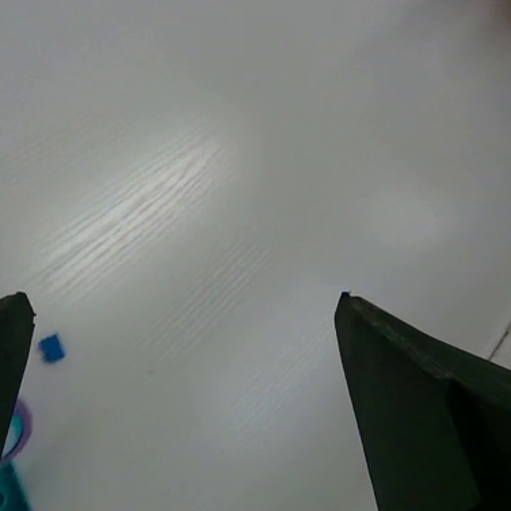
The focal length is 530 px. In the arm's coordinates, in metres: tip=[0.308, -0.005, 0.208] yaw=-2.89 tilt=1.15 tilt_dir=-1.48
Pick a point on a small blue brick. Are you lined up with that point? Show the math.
Small blue brick: pixel (52, 344)
Spot straight below the gripper: (82, 350)
Error right in the image: about -0.019 m
Error up in the image: about 0.003 m
Image right, in the arm's axes = (cos(yaw), sin(yaw)) = (cos(-2.89), sin(-2.89)) = (-0.969, -0.249)
Image up, in the arm's axes = (-sin(yaw), cos(yaw)) = (0.249, -0.969)
Move = error right * image right + error up * image up = -0.019 * (-0.969, -0.249) + 0.003 * (0.249, -0.969) = (0.019, 0.002) m
Goal = tip + move = (0.308, -0.005) + (0.019, 0.002) = (0.327, -0.003) m
Distance to move = sqrt(0.019^2 + 0.002^2) = 0.019 m
Lined up (within 0.02 m)? 0.019 < 0.02, so yes
